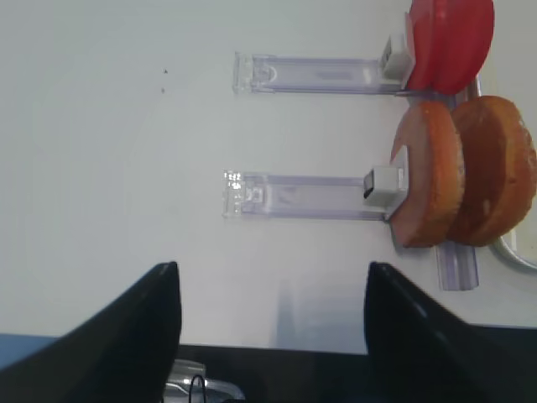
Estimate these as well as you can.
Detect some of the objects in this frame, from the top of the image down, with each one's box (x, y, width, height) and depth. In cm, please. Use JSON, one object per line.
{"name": "red round toy slice", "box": [432, 0, 62, 95], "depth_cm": 29.3}
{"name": "red round toy slice", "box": [406, 0, 42, 90], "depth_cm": 30.1}
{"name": "clear plastic rail", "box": [233, 53, 173, 42], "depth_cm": 36.9}
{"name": "orange round toy bun", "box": [448, 97, 89, 149], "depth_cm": 23.7}
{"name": "orange round toy bun", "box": [389, 101, 76, 146], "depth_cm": 23.9}
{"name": "clear plastic rail", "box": [223, 170, 255, 120], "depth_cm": 32.8}
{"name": "shiny metal object", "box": [492, 233, 45, 37], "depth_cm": 30.3}

